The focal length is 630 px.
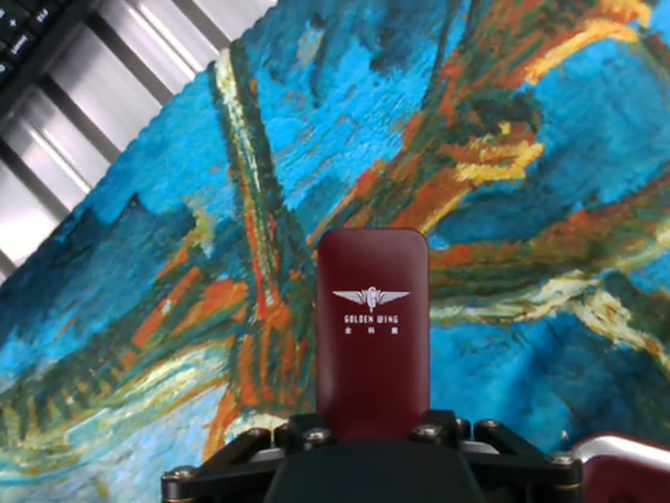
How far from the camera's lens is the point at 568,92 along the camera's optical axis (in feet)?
1.049

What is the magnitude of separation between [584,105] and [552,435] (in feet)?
0.564

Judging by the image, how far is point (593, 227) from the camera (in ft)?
1.049

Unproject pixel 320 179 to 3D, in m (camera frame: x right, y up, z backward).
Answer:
(-0.008, 0.037, -0.328)

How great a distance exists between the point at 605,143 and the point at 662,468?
0.160 m

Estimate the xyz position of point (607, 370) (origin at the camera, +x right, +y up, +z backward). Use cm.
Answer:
(14.2, -6.2, -32.1)

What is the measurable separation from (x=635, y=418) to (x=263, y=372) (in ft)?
0.644

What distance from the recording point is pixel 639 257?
0.319 metres

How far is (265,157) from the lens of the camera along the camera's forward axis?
33.0 centimetres

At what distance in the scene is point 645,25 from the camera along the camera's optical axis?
31.8 centimetres

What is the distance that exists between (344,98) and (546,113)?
4.13 inches

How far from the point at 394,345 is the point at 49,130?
0.811ft

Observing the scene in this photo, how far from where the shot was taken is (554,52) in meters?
0.320

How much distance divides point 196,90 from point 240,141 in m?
0.033

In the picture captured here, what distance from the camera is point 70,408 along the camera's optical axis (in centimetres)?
33.6

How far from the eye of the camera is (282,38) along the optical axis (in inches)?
12.89

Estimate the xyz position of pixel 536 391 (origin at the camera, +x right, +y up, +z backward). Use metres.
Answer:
(0.105, -0.073, -0.323)

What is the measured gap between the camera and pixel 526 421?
0.323m
